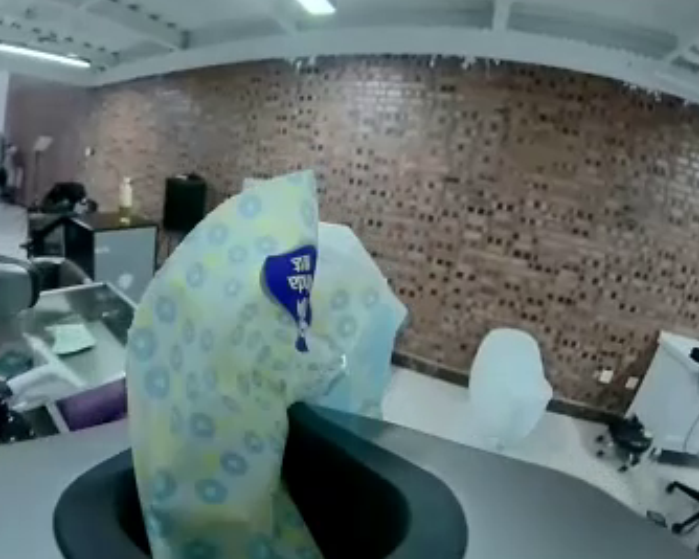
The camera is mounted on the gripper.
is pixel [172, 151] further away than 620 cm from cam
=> Nope.
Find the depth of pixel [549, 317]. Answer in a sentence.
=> Measured from the camera, pixel [549, 317] is 314 cm away.
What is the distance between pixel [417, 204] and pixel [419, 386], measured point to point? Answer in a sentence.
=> Going straight from pixel [417, 204] to pixel [419, 386] covers 190 cm.
